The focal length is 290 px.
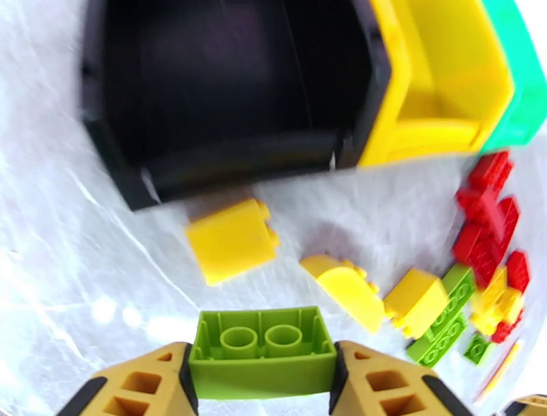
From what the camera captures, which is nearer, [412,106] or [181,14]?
[181,14]

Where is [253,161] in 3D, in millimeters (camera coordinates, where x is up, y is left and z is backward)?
(24, 5, -129)

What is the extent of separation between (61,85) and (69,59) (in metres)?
0.02

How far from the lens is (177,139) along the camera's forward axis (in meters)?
0.16

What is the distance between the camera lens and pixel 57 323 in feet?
0.50

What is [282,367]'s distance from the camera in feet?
0.25

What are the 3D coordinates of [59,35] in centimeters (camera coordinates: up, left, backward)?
(12.8, 14.7, -12.8)

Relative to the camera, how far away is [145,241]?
0.16 meters

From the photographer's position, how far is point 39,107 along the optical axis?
0.13 meters

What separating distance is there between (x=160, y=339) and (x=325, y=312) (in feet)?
0.38

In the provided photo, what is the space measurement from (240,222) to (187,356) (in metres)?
0.07

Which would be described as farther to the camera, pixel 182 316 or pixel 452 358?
pixel 452 358

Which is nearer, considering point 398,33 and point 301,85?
point 398,33

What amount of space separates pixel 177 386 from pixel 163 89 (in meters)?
0.15

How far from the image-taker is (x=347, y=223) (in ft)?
0.61

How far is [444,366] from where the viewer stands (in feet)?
0.78

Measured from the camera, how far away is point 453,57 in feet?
0.51

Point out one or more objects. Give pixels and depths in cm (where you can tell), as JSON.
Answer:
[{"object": "green brick", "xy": [263, 346]}, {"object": "green bin", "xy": [523, 89]}, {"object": "black bin", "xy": [226, 89], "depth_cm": 15.8}]
